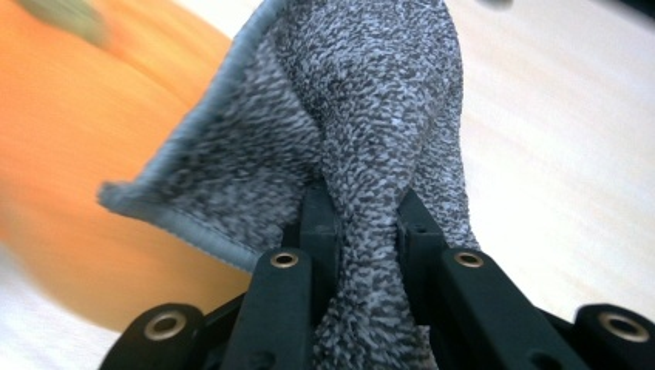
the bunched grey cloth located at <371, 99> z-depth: 3.6 inches
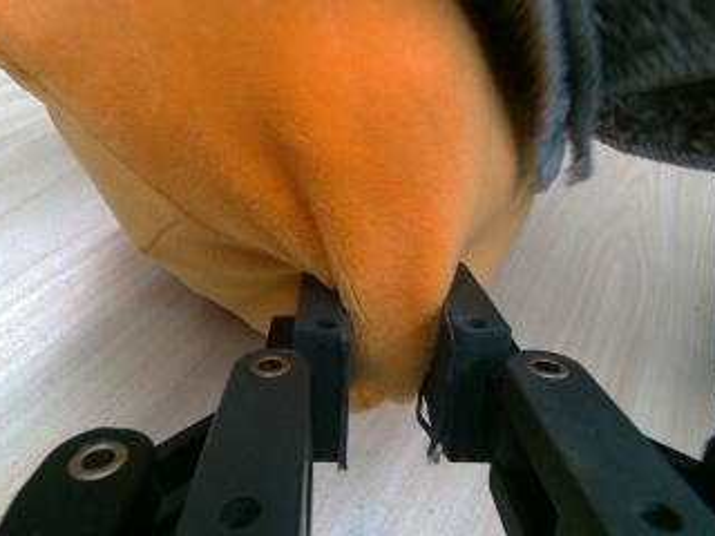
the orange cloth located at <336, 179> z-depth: 2.9 inches
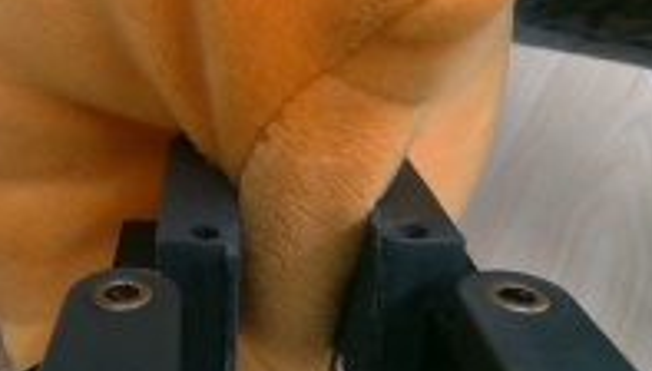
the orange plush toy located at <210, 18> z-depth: 2.9 inches
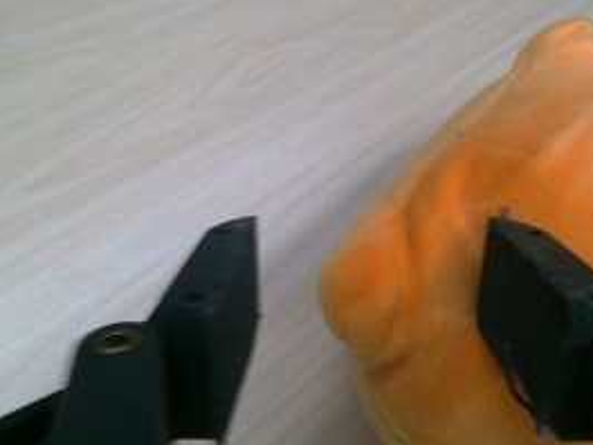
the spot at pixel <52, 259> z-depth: 7.3 inches
